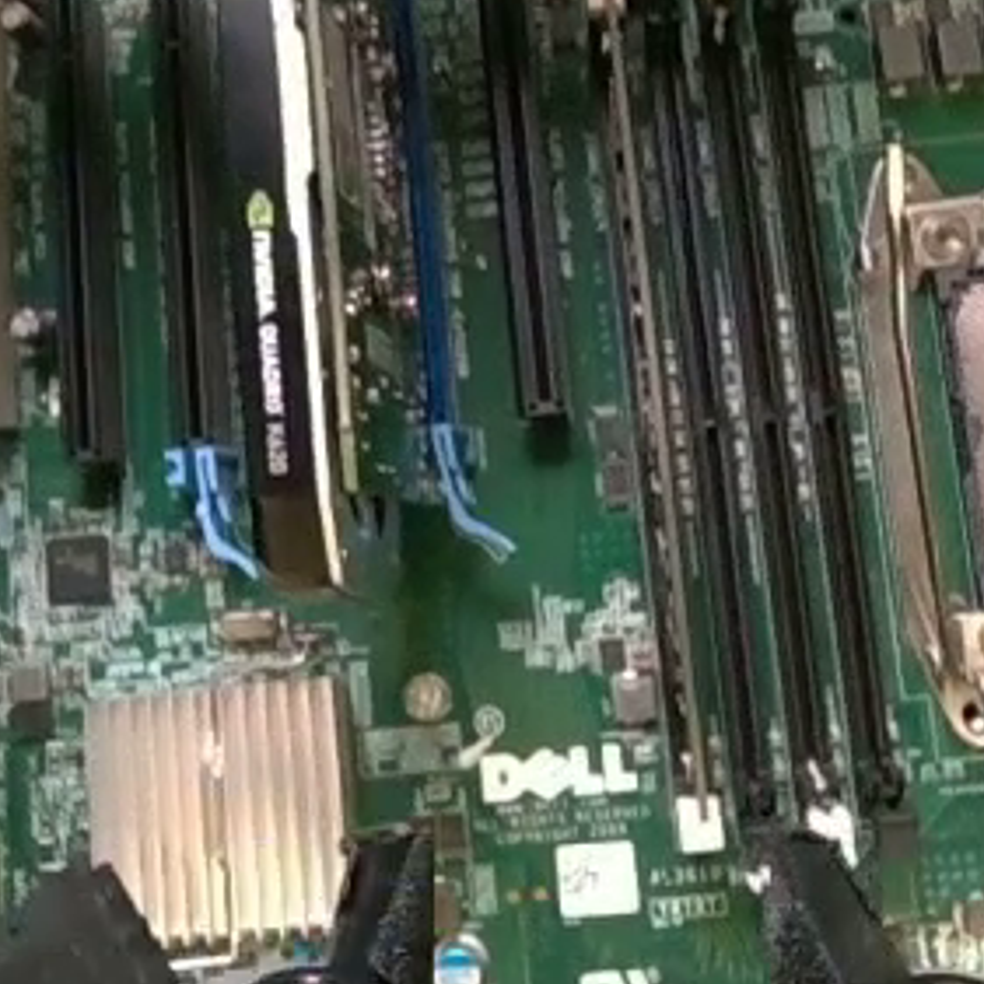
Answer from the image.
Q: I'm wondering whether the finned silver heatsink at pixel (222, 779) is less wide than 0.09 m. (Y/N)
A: Y
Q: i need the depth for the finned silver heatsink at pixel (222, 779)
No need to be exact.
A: 0.23 m from the camera.
